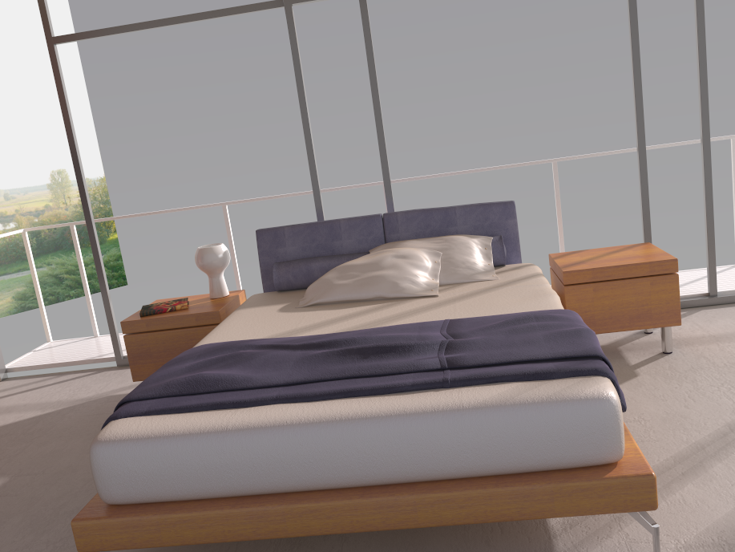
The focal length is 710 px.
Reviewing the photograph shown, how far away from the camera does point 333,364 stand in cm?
281

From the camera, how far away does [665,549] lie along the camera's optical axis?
2.33 m

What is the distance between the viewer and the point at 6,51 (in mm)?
21047

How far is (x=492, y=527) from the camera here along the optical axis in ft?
8.55

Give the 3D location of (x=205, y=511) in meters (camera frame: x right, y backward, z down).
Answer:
(-0.55, -2.41, 0.79)

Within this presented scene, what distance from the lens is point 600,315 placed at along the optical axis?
158 inches

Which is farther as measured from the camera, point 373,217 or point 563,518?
point 373,217

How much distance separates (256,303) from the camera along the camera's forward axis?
14.0 feet

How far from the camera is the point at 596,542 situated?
2423 mm

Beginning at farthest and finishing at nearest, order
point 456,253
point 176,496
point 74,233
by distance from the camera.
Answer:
point 74,233, point 456,253, point 176,496

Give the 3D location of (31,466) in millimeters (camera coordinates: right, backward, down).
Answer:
(-1776, -3790, 1007)

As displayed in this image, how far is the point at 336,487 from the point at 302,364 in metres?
0.61

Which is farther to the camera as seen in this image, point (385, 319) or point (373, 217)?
point (373, 217)

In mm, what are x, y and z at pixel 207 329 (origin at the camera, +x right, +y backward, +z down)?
(-962, -4284, 320)

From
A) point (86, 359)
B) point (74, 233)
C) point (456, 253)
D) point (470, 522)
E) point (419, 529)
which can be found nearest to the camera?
point (470, 522)

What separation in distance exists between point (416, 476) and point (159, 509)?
895 mm

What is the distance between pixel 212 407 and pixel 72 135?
330cm

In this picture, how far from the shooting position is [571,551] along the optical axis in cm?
239

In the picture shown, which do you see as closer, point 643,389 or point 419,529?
point 419,529

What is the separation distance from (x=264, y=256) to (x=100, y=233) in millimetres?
20270

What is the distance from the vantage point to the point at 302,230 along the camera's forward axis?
15.1 feet

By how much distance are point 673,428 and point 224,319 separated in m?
2.38

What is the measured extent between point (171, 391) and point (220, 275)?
74.8 inches
